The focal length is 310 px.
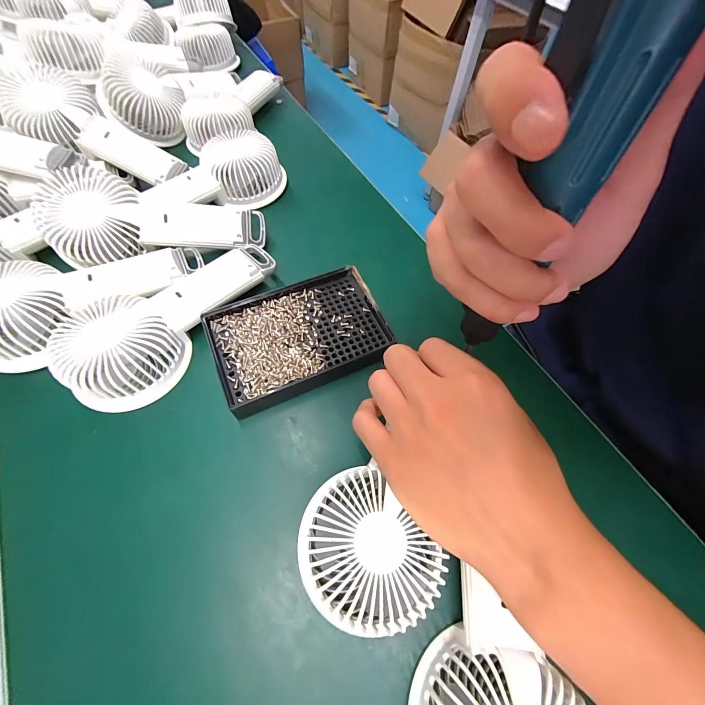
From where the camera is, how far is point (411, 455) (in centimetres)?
16.1

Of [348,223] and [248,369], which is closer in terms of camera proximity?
[248,369]

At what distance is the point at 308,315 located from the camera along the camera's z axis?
268 millimetres

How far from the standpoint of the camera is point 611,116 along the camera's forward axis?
0.095 metres

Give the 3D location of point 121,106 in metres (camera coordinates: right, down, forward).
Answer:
(-0.251, -0.268, 0.338)

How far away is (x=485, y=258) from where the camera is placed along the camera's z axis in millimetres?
129

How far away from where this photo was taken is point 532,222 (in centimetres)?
11.1

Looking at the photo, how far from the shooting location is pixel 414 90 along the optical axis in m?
1.425

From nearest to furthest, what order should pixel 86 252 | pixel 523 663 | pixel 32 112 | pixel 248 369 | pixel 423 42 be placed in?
pixel 523 663 → pixel 248 369 → pixel 86 252 → pixel 32 112 → pixel 423 42

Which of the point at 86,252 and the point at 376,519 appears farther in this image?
the point at 86,252

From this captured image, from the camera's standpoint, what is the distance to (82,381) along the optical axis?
0.215 metres

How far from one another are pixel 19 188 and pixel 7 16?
13.07 inches

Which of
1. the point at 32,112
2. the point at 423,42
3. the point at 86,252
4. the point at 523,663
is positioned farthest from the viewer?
the point at 423,42

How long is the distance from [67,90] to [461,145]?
1189 millimetres

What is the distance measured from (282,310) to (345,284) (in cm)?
6.3

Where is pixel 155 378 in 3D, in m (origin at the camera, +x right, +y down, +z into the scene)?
(-0.149, 0.020, 0.235)

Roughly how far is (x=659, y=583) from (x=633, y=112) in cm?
26.2

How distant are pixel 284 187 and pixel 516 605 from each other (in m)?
0.405

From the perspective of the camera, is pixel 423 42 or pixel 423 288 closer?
pixel 423 288

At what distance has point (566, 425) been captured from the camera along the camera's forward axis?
25.8 cm

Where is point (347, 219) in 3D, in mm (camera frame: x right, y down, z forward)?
(-6, -153, 357)

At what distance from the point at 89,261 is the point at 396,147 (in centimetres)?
172.8

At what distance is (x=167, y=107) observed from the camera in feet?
1.175
